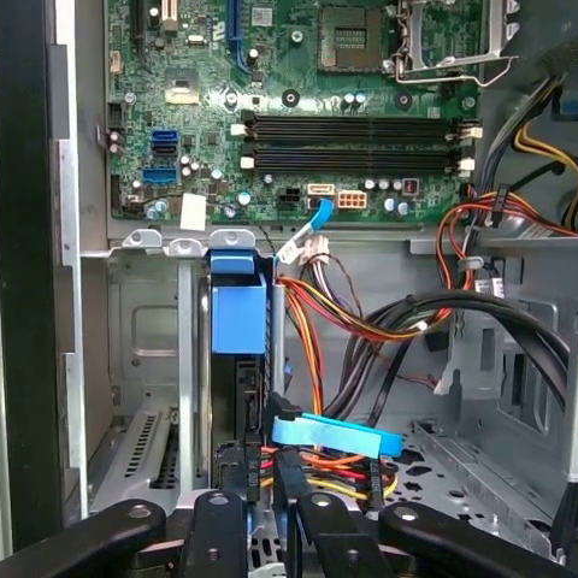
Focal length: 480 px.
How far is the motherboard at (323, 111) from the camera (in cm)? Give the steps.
Actual size ≈ 24.9 cm
Opposite edges: (107, 111), (476, 111)
Size in pixels = 476 − 107 = 369 px
Depth = focal length × actual size ÷ size in pixels = 480 × 24.9 ÷ 369 = 32.4 cm
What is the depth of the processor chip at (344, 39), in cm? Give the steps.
Actual size ≈ 4.0 cm
Opposite edges: (320, 39), (381, 39)
Size in pixels = 381 − 320 = 61 px
Depth = focal length × actual size ÷ size in pixels = 480 × 4.0 ÷ 61 = 31.5 cm
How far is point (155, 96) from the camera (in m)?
0.319
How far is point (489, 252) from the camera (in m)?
0.306
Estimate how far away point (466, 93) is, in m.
0.321
